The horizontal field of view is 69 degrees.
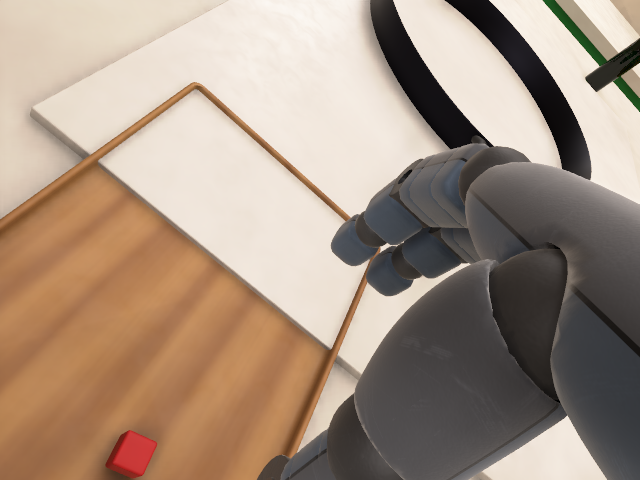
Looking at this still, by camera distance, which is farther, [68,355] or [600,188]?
[68,355]

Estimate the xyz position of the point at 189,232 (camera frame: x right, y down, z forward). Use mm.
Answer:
(-116, -7, 416)

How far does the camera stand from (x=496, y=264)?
0.080 meters

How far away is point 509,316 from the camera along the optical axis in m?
0.068

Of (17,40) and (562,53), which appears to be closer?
(17,40)

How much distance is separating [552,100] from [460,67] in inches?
12.81

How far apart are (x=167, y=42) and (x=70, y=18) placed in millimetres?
93

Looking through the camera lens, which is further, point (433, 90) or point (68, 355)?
point (433, 90)

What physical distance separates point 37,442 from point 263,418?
0.160 metres

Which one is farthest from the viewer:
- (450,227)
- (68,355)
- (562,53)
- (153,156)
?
(562,53)

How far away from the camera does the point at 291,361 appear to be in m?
0.423

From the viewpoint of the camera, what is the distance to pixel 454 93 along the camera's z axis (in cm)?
90.4

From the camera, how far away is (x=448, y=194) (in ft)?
0.394

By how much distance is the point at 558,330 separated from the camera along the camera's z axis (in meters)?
0.062

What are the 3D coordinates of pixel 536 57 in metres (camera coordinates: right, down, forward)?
(0.539, -0.455, 1.165)

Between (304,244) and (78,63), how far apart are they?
0.278 metres

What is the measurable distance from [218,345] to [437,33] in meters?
0.873

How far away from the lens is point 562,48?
1701 millimetres

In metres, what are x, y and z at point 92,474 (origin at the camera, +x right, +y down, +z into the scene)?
(-0.145, 0.150, 0.299)

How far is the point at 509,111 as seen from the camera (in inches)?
40.86

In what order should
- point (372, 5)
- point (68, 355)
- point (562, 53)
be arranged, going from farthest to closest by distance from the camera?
point (562, 53) > point (372, 5) > point (68, 355)

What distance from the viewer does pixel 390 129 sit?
701 millimetres

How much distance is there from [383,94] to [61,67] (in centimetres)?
46.2
